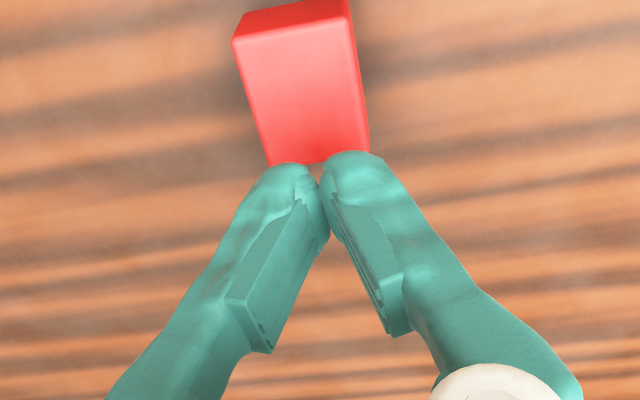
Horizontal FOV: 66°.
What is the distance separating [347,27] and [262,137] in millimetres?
38

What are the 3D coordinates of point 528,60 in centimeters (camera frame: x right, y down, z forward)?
(6.1, -4.1, 14.4)

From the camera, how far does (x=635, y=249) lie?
0.616 feet

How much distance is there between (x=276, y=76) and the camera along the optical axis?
0.414 feet

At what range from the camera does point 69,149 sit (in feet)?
0.552

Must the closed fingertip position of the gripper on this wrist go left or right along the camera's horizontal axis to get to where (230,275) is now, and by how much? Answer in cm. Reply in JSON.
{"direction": "left", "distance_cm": 1.9}

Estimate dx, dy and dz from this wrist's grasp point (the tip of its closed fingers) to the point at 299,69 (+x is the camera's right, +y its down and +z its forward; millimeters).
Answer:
(-7, -31, 2)

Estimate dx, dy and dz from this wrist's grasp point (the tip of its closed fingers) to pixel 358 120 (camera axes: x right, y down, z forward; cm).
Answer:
(0.9, -1.9, 1.0)

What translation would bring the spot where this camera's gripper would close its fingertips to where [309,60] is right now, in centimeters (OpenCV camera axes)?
(-0.4, -3.3, 0.0)

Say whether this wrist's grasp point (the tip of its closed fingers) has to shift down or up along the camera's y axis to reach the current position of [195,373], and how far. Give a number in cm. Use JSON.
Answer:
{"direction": "down", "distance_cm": 3.1}

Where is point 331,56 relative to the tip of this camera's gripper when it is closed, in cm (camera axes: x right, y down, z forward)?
(0.1, -3.3, -0.1)

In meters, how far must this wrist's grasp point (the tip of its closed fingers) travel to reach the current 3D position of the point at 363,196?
0.022

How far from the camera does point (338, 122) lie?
0.134m

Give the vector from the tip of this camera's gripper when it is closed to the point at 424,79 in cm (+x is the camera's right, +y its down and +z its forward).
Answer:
(3.0, -3.4, 2.6)

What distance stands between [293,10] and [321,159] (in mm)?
40

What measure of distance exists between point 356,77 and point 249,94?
0.093ft

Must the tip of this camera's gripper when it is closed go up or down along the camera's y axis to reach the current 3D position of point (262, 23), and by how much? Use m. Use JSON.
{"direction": "up", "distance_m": 0.042}

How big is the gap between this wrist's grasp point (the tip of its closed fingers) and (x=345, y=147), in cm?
2.1

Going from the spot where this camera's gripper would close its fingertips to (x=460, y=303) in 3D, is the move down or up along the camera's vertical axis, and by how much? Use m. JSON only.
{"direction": "down", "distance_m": 0.018}

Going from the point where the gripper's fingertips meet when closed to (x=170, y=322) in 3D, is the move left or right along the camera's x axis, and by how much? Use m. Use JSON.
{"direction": "left", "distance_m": 0.029}
